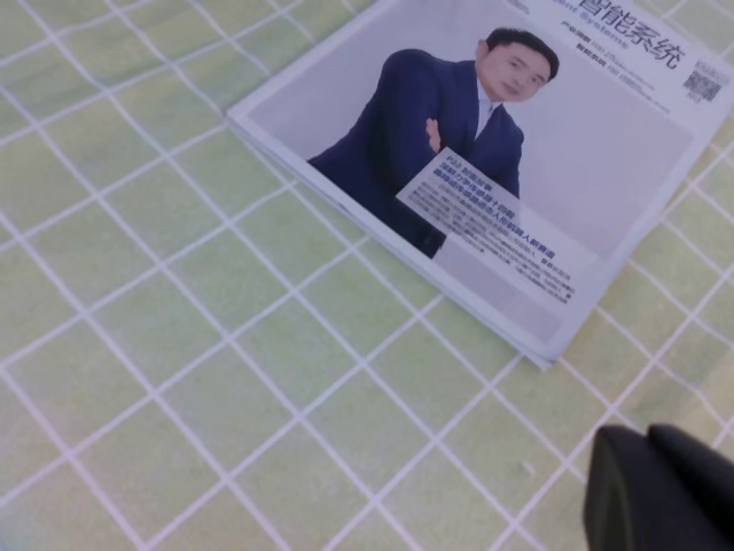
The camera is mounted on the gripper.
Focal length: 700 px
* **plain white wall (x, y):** no plain white wall visible
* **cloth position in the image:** (173, 346)
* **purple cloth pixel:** not visible
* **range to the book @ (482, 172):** 15 inches
